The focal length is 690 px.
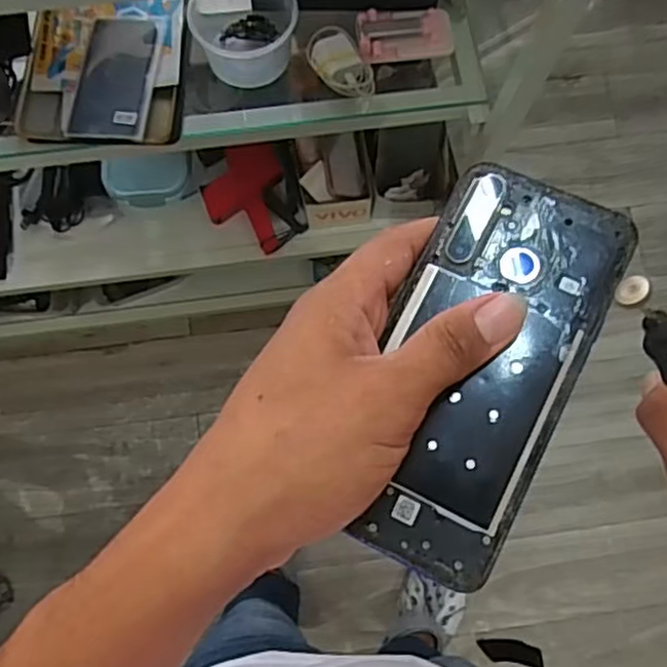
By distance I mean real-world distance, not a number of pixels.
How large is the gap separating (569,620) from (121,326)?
97.8 centimetres

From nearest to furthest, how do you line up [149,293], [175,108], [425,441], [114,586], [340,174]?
[114,586]
[425,441]
[175,108]
[340,174]
[149,293]

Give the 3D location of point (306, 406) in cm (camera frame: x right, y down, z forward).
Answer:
(-0.9, 2.4, 22.5)

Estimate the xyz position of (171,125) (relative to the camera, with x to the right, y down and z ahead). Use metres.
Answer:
(-0.178, -0.229, 0.763)

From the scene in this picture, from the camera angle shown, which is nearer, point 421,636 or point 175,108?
point 175,108

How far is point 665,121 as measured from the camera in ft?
4.703

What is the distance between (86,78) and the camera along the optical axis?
780 millimetres

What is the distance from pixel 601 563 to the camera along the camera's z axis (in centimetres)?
122.7

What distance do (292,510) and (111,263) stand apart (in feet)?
2.963

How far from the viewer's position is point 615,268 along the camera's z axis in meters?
0.268

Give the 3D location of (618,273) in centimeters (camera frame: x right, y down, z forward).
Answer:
(11.0, -2.3, 26.6)

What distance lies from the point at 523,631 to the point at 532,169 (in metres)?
0.895

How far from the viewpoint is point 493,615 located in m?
1.222

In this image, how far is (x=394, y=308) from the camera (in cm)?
27.2

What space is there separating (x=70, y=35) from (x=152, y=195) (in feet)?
0.883

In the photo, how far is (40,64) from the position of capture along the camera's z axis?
780 millimetres

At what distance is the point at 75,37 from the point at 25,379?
2.305ft

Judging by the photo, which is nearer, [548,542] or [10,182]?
[10,182]

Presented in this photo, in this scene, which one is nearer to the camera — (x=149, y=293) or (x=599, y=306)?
(x=599, y=306)

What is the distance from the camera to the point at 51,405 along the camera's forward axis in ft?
4.254

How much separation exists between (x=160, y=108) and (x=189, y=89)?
0.283 meters

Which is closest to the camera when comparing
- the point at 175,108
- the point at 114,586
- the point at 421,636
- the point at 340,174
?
the point at 114,586

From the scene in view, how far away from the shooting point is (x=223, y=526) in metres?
0.217
